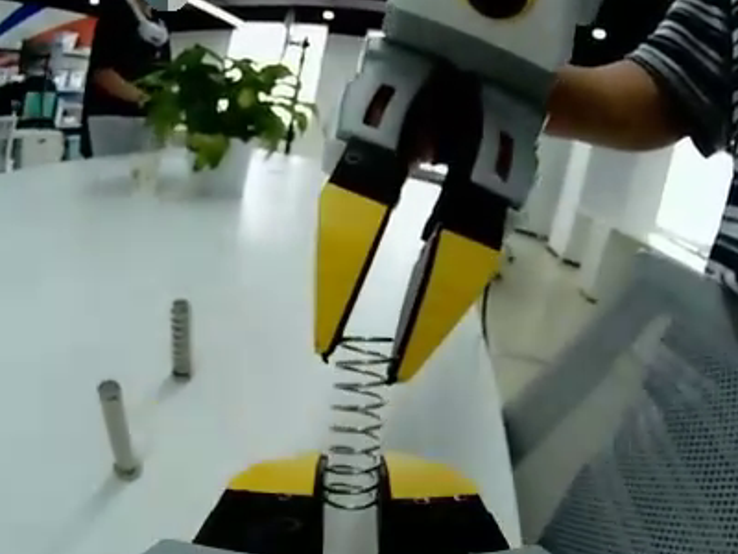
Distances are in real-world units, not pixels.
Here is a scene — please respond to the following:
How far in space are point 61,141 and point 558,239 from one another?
18.012 ft

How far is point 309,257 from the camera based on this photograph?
522 mm

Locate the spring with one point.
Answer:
[357, 433]

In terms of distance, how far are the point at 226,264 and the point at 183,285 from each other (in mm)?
79

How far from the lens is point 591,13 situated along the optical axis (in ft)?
0.392

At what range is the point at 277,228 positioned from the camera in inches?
24.66

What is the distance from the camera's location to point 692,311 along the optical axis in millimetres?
191

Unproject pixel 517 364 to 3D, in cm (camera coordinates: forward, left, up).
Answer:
(202.1, -82.3, -48.6)

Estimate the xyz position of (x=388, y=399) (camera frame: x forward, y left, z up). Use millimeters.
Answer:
(274, -14, -89)

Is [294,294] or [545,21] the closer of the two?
[545,21]

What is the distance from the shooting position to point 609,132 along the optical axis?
0.271 metres

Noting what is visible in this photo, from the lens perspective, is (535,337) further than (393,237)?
Yes

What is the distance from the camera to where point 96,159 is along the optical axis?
3.402 ft

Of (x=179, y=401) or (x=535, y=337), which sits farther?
(x=535, y=337)

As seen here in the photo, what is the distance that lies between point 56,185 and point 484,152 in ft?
3.010

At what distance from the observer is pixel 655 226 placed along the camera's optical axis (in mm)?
3354

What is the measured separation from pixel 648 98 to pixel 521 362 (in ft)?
6.528

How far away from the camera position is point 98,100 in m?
1.016
